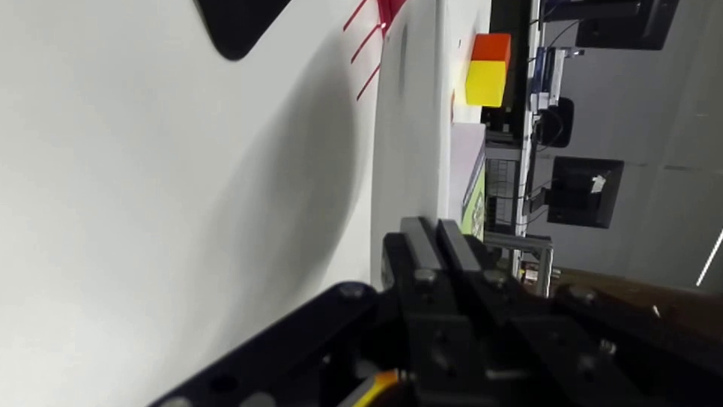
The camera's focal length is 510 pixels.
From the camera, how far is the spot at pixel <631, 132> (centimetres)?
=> 468.2 centimetres
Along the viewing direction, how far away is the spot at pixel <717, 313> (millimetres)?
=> 5662 millimetres
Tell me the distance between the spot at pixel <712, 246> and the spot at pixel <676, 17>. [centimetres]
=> 235.7 centimetres
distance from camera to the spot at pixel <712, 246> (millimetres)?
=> 5174 millimetres
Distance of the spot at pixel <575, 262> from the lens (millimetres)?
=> 5751 millimetres
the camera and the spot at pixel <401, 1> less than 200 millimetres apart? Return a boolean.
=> False
